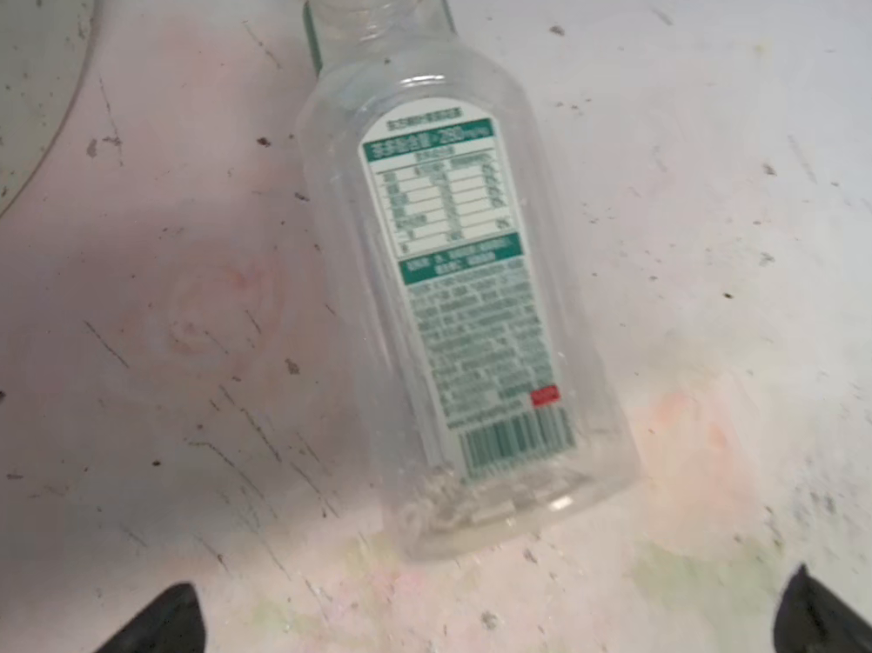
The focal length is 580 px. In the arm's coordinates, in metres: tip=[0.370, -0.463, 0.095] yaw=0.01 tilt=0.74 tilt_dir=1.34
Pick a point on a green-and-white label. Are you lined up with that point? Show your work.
Green-and-white label: pixel (448, 206)
Where the gripper would land if it went straight down: (422, 525)
Offset right in the image ≈ -0.003 m
Offset up in the image ≈ 0.068 m
Image right, in the arm's axes = (cos(yaw), sin(yaw)) = (cos(0.01), sin(0.01)) = (1.000, 0.010)
Image up, in the arm's axes = (-sin(yaw), cos(yaw)) = (-0.010, 1.000)
Move = offset right × image right + offset up × image up = -0.003 × (1.000, 0.010) + 0.068 × (-0.010, 1.000) = (-0.004, 0.068) m
Goal = tip + move = (0.370, -0.463) + (-0.004, 0.068) = (0.366, -0.395) m
Length of the move = √((-0.004)² + 0.068²) = 0.068 m
Lined up (within 0.02 m)? 0.068 ≥ 0.02, so no
